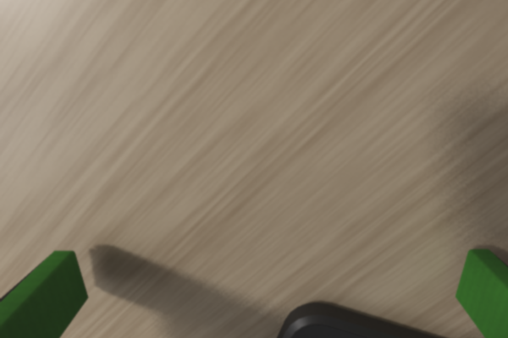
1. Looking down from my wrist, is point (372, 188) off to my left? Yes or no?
no
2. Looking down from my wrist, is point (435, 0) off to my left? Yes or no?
no
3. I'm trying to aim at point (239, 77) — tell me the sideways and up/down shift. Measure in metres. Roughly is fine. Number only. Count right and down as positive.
(-0.01, -0.05)
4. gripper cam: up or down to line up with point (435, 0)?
up
